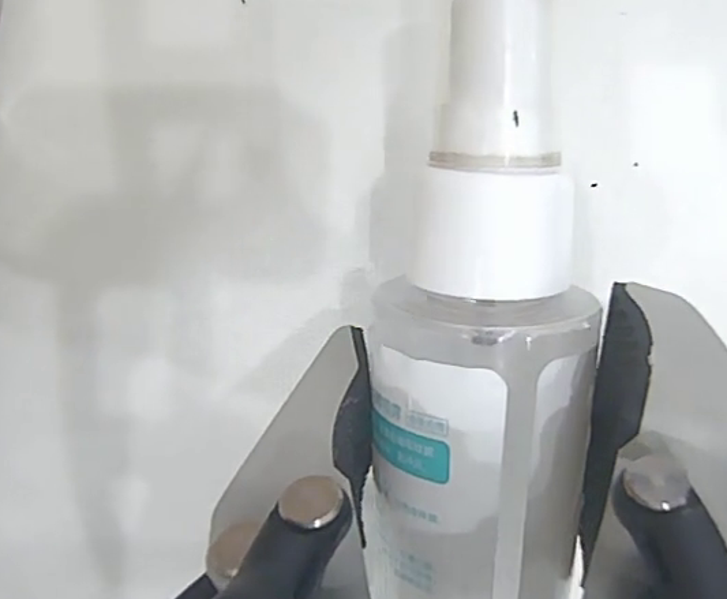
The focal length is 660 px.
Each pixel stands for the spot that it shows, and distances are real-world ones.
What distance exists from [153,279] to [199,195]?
25 millimetres

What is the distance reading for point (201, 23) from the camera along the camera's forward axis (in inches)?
6.59

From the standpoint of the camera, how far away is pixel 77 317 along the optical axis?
0.609 feet

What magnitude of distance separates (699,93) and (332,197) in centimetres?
9.4

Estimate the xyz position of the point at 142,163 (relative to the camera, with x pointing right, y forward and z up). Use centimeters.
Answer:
(-5.5, 17.6, 3.3)

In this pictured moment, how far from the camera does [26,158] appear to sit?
181mm

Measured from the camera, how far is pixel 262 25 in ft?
0.54

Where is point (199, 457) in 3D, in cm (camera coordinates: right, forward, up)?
(-4.5, 18.6, -4.3)

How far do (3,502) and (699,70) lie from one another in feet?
0.71

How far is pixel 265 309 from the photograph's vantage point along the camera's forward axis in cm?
17.7

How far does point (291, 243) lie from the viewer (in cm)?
17.3

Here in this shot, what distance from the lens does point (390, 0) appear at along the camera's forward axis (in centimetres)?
15.9

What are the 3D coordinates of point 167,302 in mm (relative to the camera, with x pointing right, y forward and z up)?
(-51, 181, -1)

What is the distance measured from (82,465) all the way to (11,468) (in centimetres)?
2.0

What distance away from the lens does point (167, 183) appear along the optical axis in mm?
176

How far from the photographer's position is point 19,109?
0.18 m
